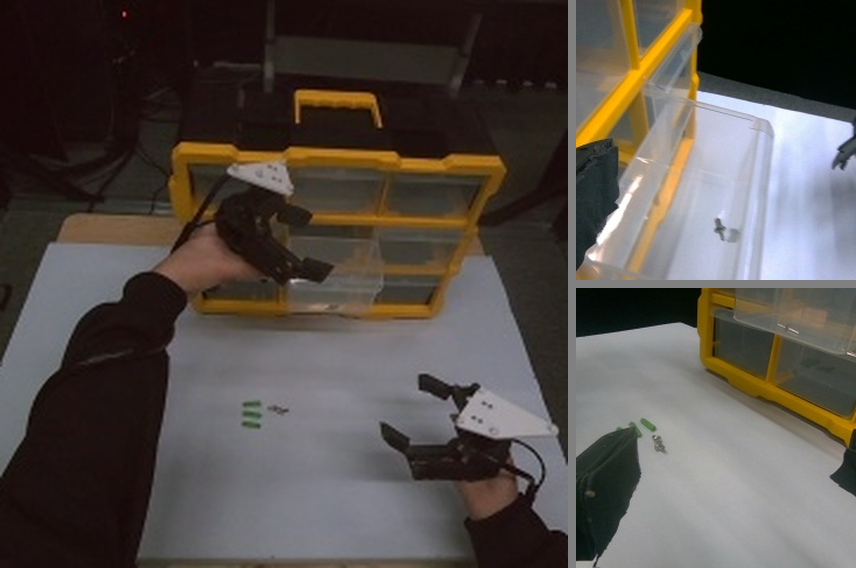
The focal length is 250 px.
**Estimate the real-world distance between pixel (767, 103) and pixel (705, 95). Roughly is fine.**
~35 inches.

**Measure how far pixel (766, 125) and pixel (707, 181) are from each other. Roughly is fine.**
~8 inches.

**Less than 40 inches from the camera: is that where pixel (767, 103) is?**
Nope.

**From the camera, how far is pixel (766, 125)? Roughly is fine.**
~7 inches.

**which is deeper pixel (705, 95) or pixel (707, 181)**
Pixel (705, 95).

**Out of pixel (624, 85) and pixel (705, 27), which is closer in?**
Pixel (624, 85).

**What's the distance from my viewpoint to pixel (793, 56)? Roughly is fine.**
~47 inches.

